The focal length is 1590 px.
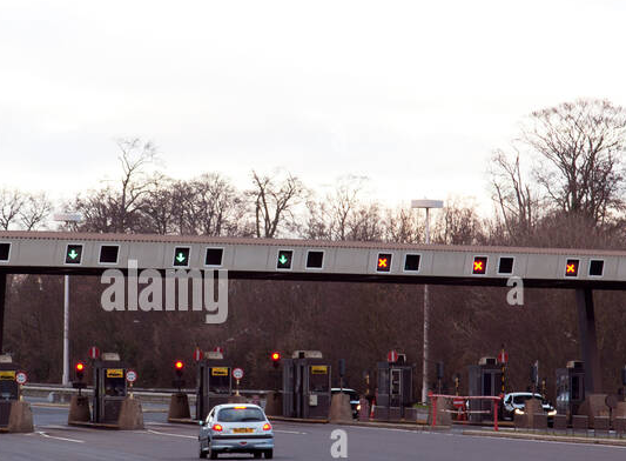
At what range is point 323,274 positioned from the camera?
188 feet

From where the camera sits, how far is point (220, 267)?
5703 cm

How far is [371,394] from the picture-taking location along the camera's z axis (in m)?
76.4

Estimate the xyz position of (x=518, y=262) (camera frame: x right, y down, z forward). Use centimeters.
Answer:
(747, 121, 5911)

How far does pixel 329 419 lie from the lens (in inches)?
2754

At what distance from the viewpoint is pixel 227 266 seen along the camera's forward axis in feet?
187

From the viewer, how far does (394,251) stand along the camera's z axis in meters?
57.4

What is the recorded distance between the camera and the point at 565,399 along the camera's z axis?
2832 inches

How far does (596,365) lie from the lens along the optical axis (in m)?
62.6

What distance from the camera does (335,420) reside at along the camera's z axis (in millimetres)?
69038
